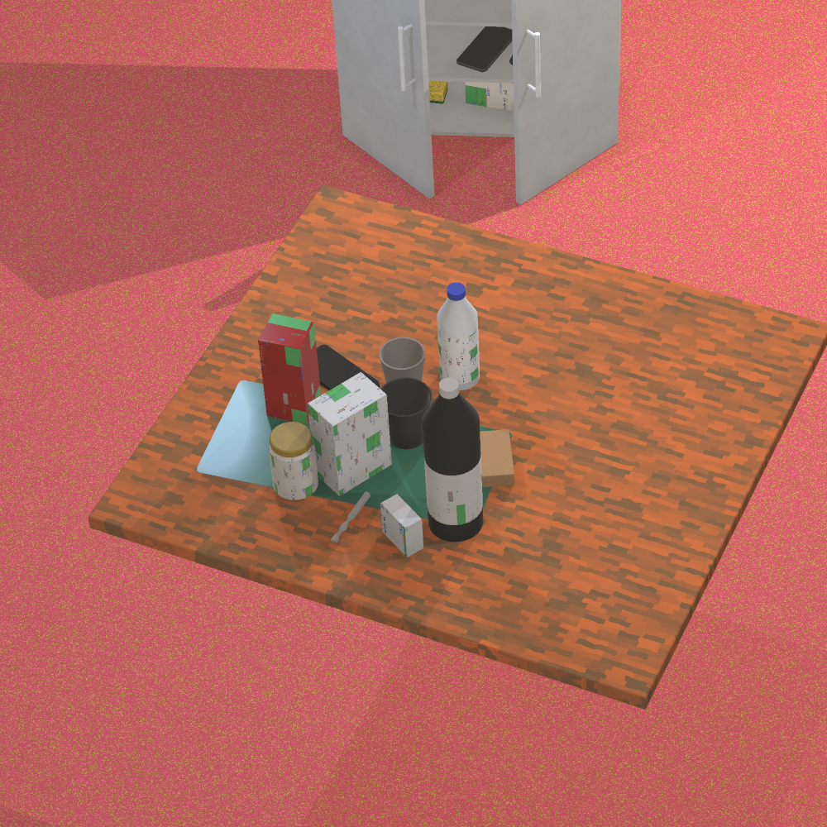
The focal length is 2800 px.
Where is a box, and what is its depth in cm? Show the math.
Pixel: (351, 433)
Edge pixels: (314, 440), (388, 427)
Span in the image = sqrt((388 - 314)^2 + (440 - 427)^2) = 75 px
Real span: about 12.2 cm
Depth = focal length * real span / span in the image = 2800 * 12.2 / 75 = 455.5 cm
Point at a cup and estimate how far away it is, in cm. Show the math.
Pixel: (402, 359)
Edge pixels: (381, 360), (424, 358)
Span in the image = sqrt((424 - 381)^2 + (360 - 358)^2) = 43 px
Real span: about 7.1 cm
Depth = focal length * real span / span in the image = 2800 * 7.1 / 43 = 462.3 cm
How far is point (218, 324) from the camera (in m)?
5.84
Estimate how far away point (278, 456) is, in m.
4.44
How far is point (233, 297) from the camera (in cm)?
589.9
